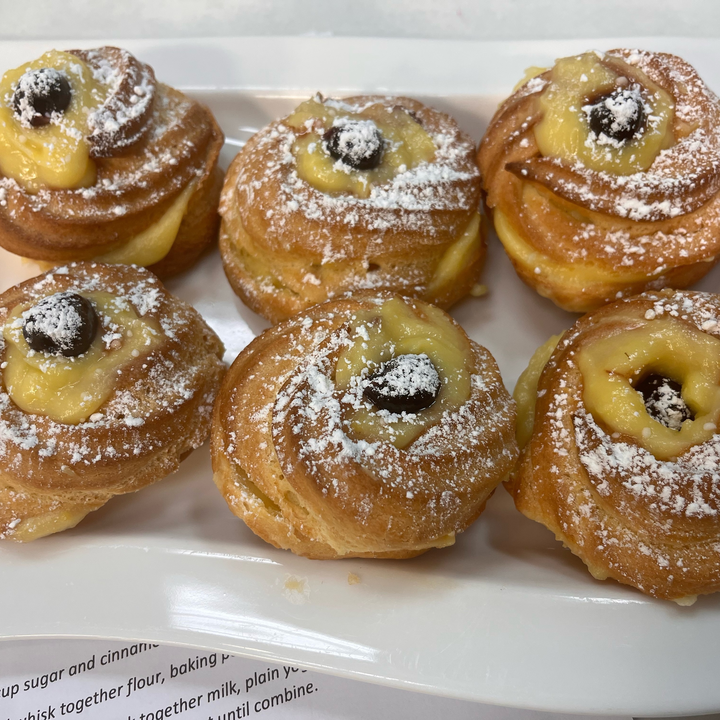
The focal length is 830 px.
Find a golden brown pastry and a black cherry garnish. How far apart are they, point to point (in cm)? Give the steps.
Golden brown pastry: at (363, 430), depth ≈ 20.7 cm
Black cherry garnish: at (404, 384), depth ≈ 20.5 cm
Gap in the image plane ≈ 1.5 cm
Depth gap = 20.7 − 20.5 = 0.2 cm
Total distance = √(gap in the image plane² + depth gap²) = √(1.5² + 0.2²) = 1.5 cm
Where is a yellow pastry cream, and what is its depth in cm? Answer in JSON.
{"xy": [420, 358], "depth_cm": 21.2}
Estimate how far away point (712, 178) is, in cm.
23.5
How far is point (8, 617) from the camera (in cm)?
21.7
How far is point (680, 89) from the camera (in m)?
0.248
